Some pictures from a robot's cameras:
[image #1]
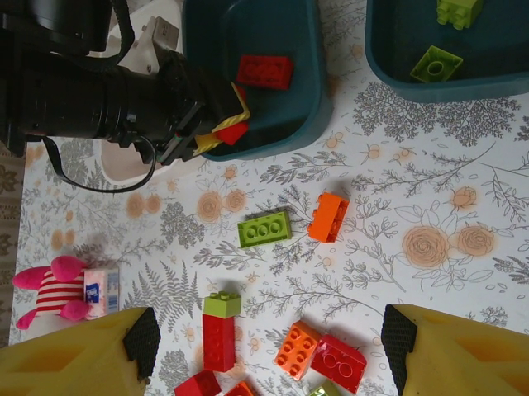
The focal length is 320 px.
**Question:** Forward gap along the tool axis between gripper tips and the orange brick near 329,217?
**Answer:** ~20.9 centimeters

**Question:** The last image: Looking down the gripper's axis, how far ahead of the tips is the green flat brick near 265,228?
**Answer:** ~25.7 centimeters

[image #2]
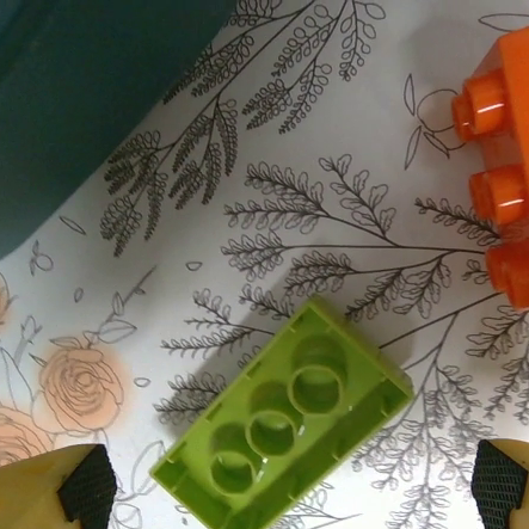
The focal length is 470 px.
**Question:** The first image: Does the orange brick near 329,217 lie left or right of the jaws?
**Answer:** right

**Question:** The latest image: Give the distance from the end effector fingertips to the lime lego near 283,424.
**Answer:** ~2.2 centimeters

